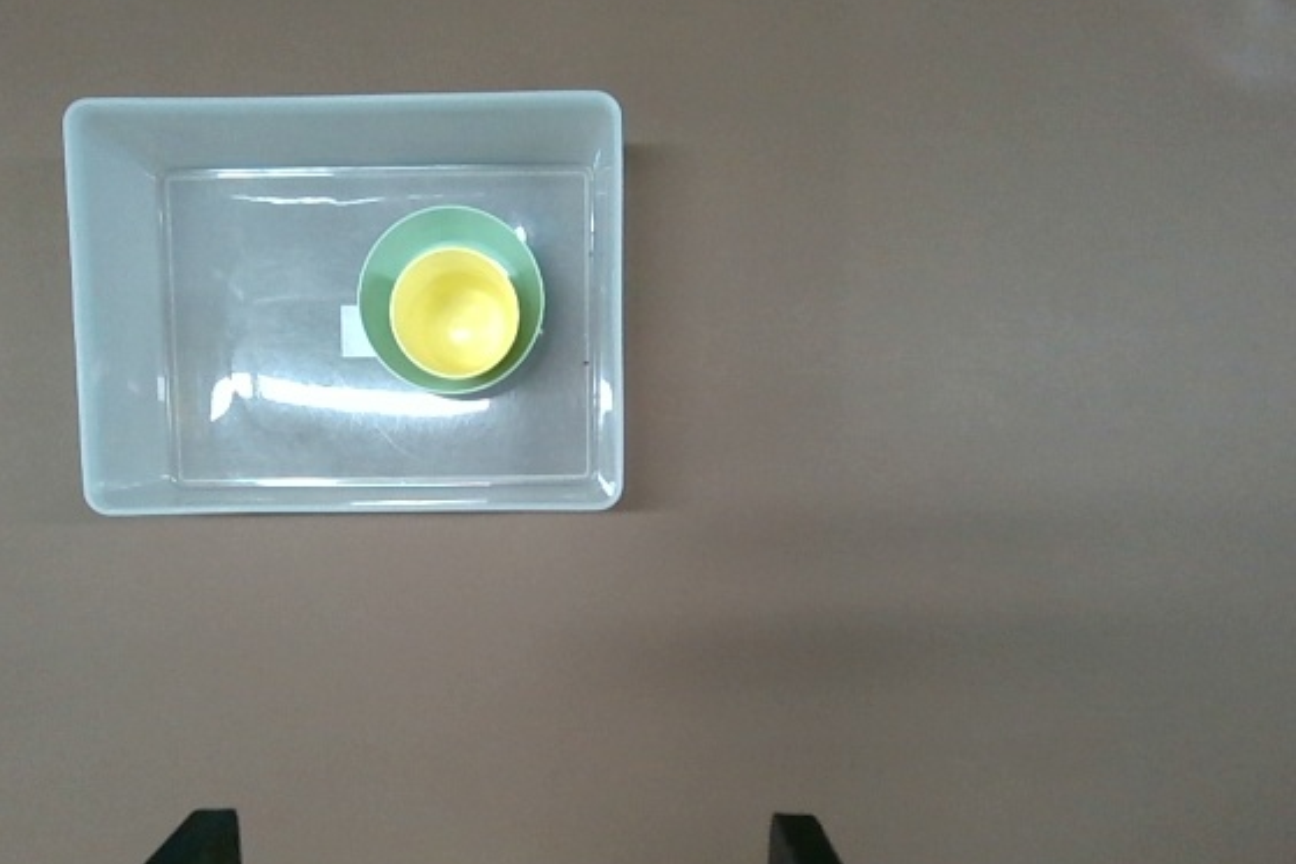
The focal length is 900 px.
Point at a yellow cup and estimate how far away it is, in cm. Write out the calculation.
Position in the image: (453, 299)
Edge pixels: (454, 246), (454, 378)
Size in the image = 378 - 246 = 132 px
Real size: about 8.3 cm
Depth = focal length * real size / size in the image = 900 * 8.3 / 132 = 56.6 cm
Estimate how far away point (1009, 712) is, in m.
0.645
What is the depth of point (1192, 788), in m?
0.651
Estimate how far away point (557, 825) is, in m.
0.650
